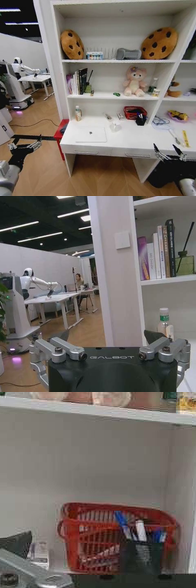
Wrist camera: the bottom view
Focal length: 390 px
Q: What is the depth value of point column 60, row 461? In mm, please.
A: 966
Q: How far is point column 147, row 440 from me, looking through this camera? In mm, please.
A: 972
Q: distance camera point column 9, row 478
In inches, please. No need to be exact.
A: 38
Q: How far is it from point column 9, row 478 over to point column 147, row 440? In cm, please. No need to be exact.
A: 35
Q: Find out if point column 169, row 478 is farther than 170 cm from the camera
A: No
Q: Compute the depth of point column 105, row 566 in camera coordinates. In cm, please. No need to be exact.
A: 84
